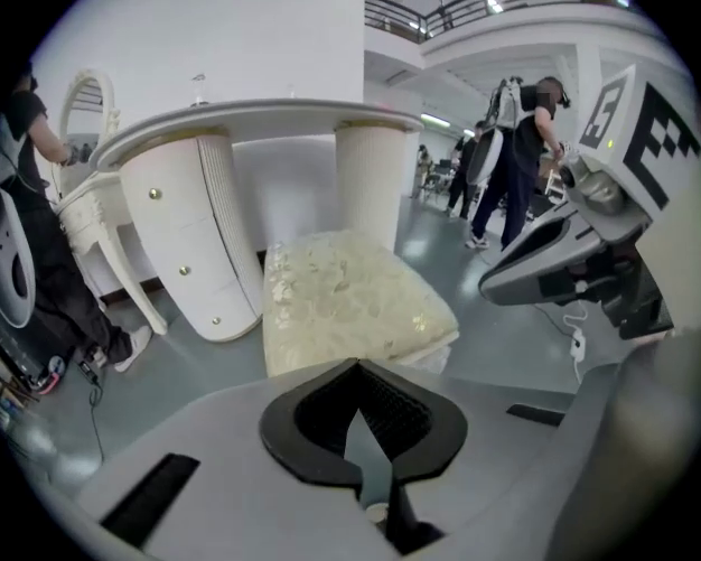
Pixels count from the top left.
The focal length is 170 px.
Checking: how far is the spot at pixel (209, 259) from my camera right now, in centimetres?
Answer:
41.9 centimetres
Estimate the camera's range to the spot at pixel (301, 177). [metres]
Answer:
0.834 metres
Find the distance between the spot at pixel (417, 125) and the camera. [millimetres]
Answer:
444 millimetres
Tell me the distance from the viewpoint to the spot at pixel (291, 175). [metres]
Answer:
0.807 metres
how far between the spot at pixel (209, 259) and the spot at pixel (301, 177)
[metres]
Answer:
0.675 metres
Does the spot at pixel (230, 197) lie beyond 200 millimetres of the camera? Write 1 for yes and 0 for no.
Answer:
1
